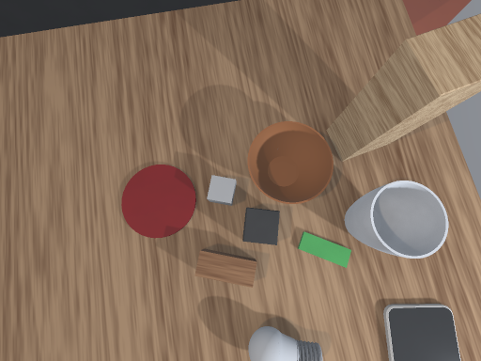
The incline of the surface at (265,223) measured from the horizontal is 0°.
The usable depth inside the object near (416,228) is 82 millimeters.
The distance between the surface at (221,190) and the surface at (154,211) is 91 millimeters.
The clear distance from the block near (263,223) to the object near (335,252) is 31 millimeters.
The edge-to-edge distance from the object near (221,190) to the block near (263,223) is 18 millimeters.
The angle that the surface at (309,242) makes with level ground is 0°.
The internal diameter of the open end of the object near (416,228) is 66 millimeters.
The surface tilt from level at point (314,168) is 57°.
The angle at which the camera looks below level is 78°.
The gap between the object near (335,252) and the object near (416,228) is 15 millimeters.
